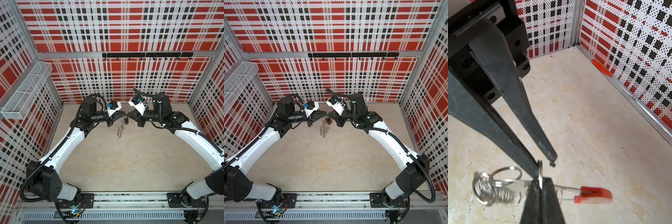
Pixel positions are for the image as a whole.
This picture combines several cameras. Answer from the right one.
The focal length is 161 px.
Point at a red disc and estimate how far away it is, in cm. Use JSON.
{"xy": [601, 68], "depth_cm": 69.1}
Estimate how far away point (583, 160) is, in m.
0.440
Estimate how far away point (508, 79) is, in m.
0.094
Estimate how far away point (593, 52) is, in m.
0.754
